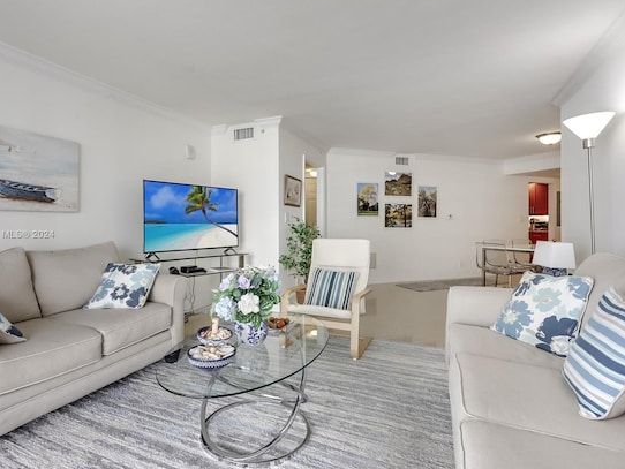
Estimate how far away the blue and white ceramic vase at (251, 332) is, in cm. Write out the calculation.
Endpoints: (233, 328), (268, 328)
Real size ≈ 18.3 cm
Apparent size = 268 - 233 = 35 px
Focal length ≈ 350 px
Distance = focal length * real size / apparent size = 350 * 18.3 / 35 = 183.0 cm
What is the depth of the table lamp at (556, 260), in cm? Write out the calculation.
Endpoints: (532, 258), (575, 258)
Real size ≈ 34.5 cm
Apparent size = 575 - 532 = 43 px
Distance = focal length * real size / apparent size = 350 * 34.5 / 43 = 280.8 cm
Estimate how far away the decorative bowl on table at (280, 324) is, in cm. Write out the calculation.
Endpoints: (267, 321), (290, 322)
Real size ≈ 14.1 cm
Apparent size = sqrt((290 - 267)^2 + (322 - 321)^2) = 23 px
Distance = focal length * real size / apparent size = 350 * 14.1 / 23 = 214.6 cm
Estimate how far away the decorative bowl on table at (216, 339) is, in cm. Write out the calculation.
Endpoints: (196, 335), (232, 336)
Real size ≈ 18.9 cm
Apparent size = sqrt((232 - 196)^2 + (336 - 335)^2) = 36 px
Distance = focal length * real size / apparent size = 350 * 18.9 / 36 = 183.7 cm
